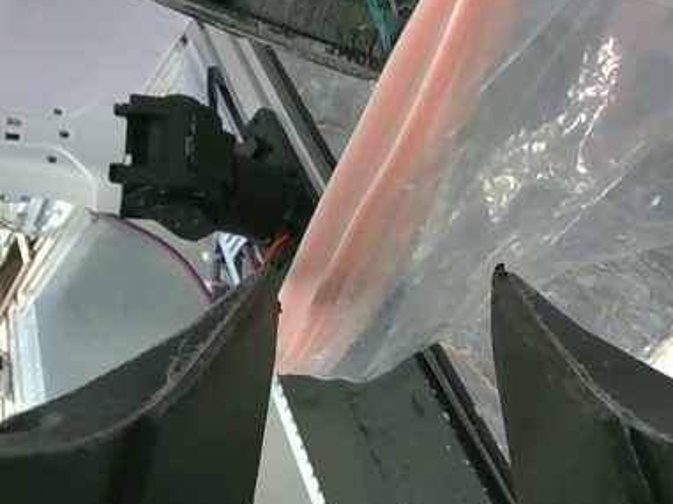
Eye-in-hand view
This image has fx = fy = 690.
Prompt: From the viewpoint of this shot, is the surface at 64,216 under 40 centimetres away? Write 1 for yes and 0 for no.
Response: 0

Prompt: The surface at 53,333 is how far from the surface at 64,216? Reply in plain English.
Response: My estimate is 14.2 centimetres.

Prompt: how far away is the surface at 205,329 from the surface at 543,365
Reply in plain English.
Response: My estimate is 5.2 centimetres.

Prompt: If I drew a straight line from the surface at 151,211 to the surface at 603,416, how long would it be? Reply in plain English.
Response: They're about 43.2 centimetres apart.

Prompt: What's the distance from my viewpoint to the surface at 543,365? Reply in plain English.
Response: 9.9 centimetres or so.

